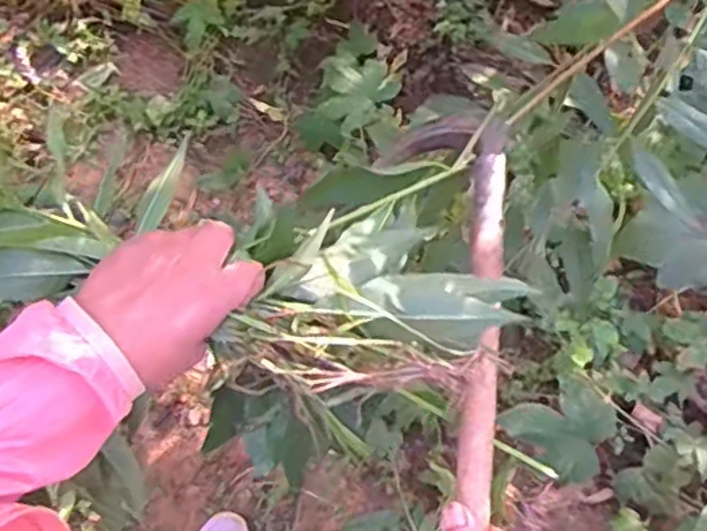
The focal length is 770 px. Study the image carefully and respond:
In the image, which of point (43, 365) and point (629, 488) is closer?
point (43, 365)

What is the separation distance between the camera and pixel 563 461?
127.5 cm

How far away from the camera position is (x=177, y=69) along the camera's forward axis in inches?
66.75

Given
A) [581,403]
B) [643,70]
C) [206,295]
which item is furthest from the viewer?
[581,403]

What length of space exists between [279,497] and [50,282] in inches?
38.07

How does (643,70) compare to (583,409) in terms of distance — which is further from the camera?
(583,409)

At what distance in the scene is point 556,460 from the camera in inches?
50.10

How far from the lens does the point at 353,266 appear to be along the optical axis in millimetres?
516

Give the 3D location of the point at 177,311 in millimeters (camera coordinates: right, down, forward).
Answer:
(-105, 28, 453)

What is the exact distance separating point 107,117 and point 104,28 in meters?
0.20

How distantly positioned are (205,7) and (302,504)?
1.04 metres

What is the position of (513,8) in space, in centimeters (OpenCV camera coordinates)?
(36.3, -58.2, 175.3)

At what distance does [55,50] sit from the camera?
5.187ft

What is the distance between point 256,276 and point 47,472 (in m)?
0.17

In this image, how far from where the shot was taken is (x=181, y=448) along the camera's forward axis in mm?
1395

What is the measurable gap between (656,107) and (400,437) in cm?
86.8

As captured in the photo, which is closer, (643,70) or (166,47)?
(643,70)

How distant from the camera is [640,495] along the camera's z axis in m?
1.38

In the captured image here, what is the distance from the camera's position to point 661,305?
1.52 m

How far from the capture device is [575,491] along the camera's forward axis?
142.2 cm

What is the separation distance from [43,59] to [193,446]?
86.9 cm

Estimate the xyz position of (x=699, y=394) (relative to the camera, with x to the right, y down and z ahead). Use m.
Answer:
(0.640, 0.238, 1.447)

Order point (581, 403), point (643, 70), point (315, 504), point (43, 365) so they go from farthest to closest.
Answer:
point (315, 504)
point (581, 403)
point (643, 70)
point (43, 365)
